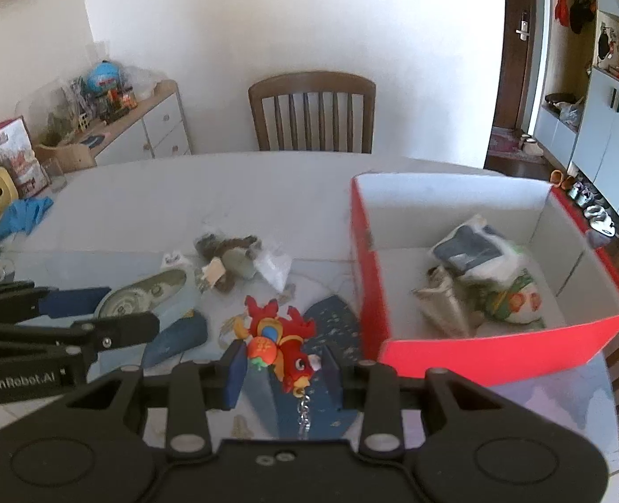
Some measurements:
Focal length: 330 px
Query: depth from camera for the sideboard at (115, 132)
Result: approximately 83 centimeters
Query: depth from camera for the table at (204, 190)
Result: approximately 56 centimeters
Query: depth from camera for the red dragon keychain toy at (280, 346)
Result: approximately 14 centimeters
